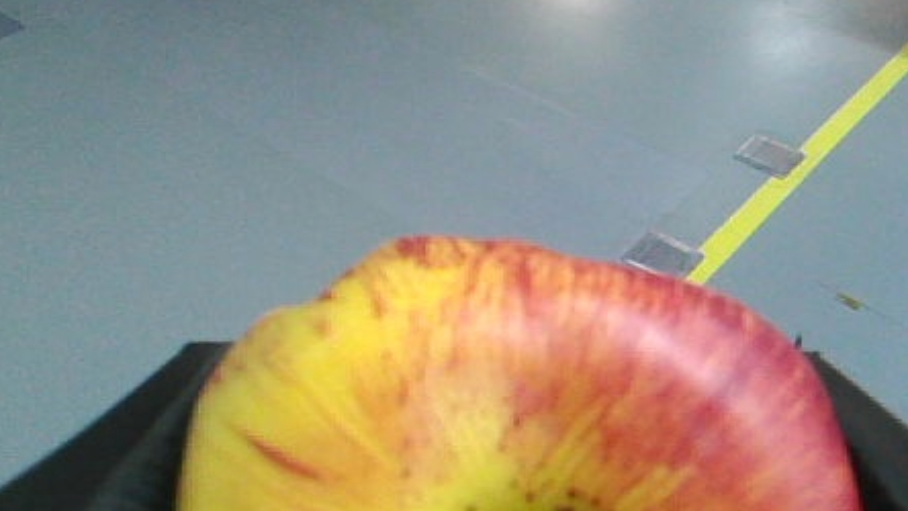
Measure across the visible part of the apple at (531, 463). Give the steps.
True size ~ 6.0 cm
Endpoints: (185, 463), (849, 463)
Size in pixels = 849 - 185 = 664 px
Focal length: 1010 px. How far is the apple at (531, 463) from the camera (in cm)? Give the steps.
Depth = focal length * true size / size in pixels = 1010 * 6.0 / 664 = 9.1 cm
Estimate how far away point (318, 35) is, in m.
2.422
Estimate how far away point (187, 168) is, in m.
1.971
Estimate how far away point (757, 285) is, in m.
1.789
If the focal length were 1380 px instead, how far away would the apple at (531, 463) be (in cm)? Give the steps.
Depth = focal length * true size / size in pixels = 1380 * 6.0 / 664 = 12.5 cm
